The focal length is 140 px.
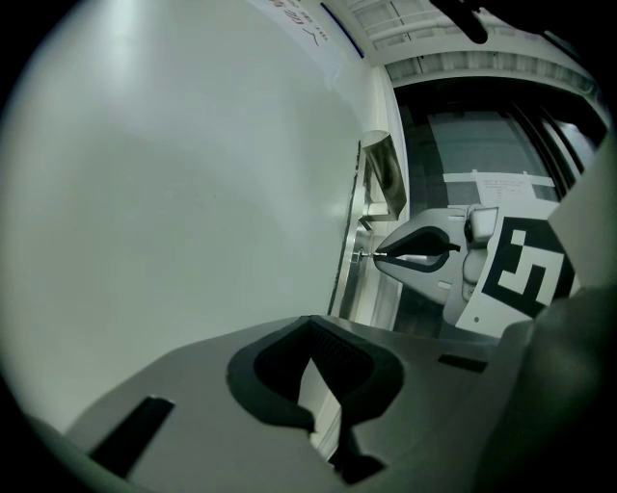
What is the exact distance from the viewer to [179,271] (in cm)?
6.1

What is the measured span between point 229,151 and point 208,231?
52 mm

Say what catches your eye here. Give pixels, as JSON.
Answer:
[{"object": "key", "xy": [370, 254]}]

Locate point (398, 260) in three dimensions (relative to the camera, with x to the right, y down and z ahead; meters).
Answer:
(0.103, 0.017, 0.153)

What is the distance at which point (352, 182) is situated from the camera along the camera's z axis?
199 millimetres

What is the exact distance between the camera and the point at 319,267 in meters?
0.151

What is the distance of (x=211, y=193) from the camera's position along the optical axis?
0.072 m

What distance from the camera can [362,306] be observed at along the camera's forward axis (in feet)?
0.719

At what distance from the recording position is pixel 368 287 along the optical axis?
22.4 cm

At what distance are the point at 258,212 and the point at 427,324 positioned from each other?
2.210ft

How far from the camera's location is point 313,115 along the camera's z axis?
0.428 feet

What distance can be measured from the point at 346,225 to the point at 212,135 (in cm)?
16.8

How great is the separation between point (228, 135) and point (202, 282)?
0.092 m

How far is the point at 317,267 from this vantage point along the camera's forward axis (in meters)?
0.149

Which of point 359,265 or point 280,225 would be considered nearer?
point 280,225

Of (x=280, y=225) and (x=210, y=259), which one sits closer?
(x=210, y=259)

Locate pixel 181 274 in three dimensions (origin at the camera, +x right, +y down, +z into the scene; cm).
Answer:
(-6.8, 1.5, 6.2)

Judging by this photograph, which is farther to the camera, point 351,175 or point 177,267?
point 351,175
